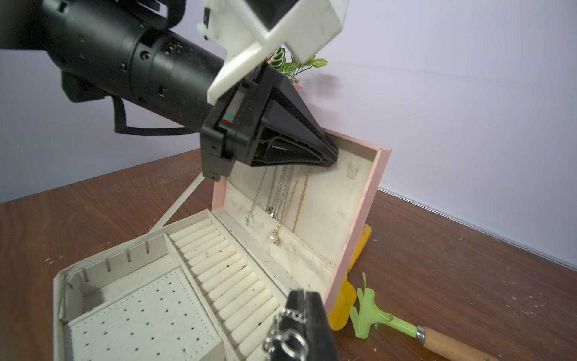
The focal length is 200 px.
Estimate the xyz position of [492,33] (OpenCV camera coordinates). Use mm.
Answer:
(370, -260, 379)

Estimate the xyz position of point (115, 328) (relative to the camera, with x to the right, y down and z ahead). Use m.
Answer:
(-0.172, 0.131, 0.192)

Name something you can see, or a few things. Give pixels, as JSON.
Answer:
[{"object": "jewelry chain", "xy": [287, 331]}]

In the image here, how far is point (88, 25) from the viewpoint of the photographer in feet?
0.42

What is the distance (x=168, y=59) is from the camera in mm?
138

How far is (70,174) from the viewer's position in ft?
1.72

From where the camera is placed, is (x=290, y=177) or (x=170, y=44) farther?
(x=290, y=177)

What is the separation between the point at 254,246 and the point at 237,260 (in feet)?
0.10

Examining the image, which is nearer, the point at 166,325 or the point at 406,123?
the point at 166,325

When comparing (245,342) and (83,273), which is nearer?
(245,342)

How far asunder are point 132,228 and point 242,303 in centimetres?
33.1

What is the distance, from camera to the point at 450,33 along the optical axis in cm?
41.4

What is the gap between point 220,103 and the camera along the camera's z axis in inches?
5.42

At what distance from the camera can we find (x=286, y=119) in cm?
16.2

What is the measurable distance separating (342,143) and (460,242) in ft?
1.39

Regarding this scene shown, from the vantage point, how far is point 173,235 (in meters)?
0.30

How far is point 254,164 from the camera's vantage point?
0.624 feet

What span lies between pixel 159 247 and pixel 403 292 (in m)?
0.38
